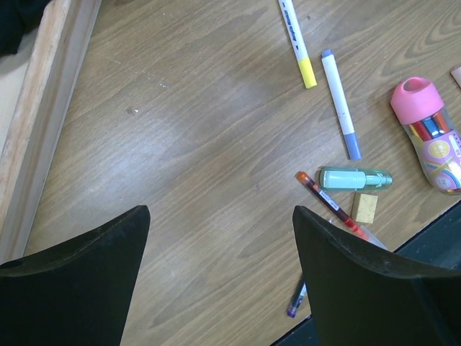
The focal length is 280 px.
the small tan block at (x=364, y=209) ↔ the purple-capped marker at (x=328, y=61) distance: 16.7 centimeters
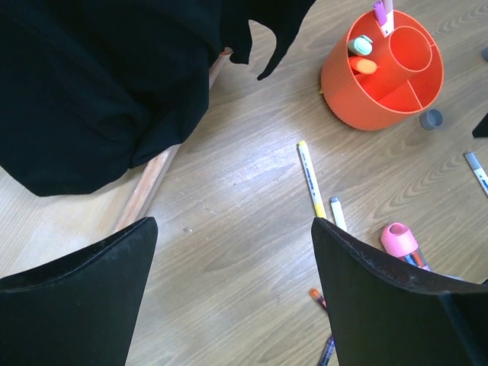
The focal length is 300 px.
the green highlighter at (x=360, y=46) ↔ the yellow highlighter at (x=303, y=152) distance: 15.2 centimeters
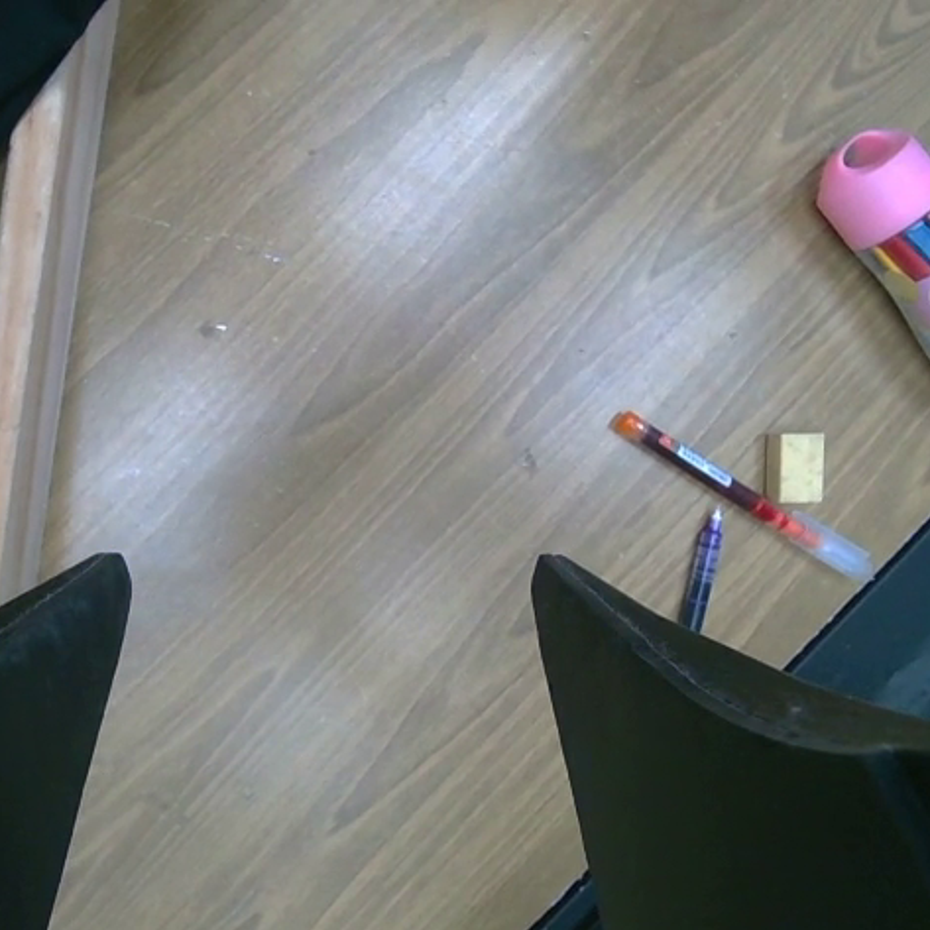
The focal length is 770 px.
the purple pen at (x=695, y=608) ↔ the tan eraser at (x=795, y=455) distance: 8.4 centimeters
